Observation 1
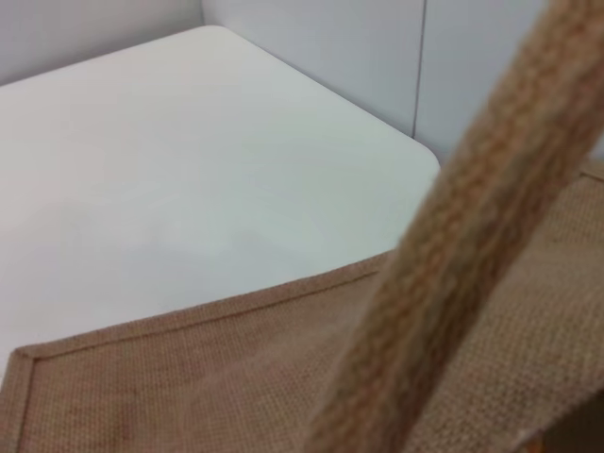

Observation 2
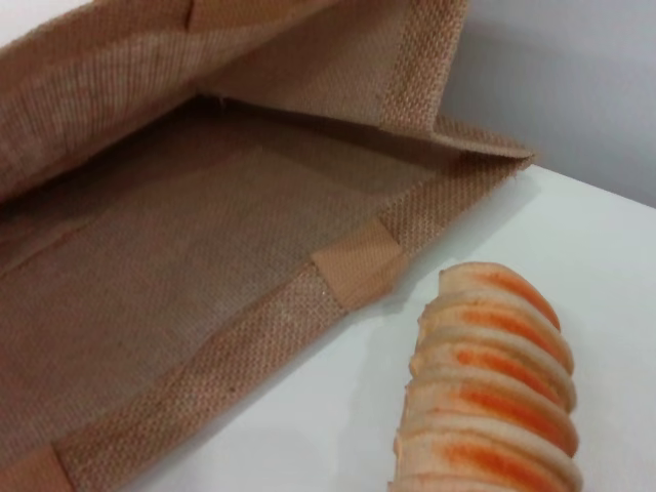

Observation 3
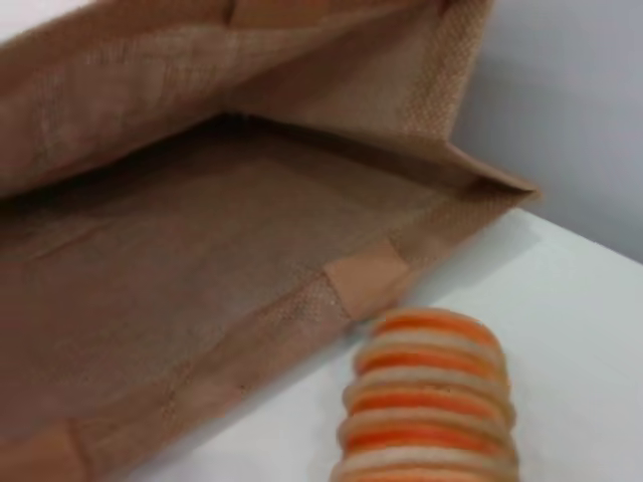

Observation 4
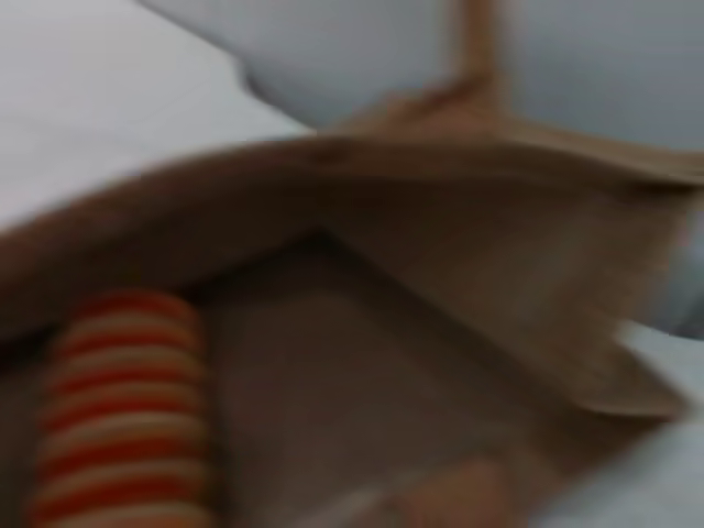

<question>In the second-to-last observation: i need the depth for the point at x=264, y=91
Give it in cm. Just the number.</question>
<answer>30.4</answer>
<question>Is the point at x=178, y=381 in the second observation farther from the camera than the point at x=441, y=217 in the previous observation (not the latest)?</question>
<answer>no</answer>
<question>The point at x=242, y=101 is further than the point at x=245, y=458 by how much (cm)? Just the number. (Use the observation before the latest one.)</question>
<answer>11.0</answer>
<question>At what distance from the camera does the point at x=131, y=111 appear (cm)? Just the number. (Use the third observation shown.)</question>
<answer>25.2</answer>
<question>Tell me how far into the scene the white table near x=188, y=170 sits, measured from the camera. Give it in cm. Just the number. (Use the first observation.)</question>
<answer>49.8</answer>
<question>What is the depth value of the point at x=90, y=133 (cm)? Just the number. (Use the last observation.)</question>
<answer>45.2</answer>
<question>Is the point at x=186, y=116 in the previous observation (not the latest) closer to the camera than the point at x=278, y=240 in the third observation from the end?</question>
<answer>no</answer>
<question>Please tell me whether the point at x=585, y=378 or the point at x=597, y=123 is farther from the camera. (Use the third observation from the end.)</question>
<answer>point at x=597, y=123</answer>
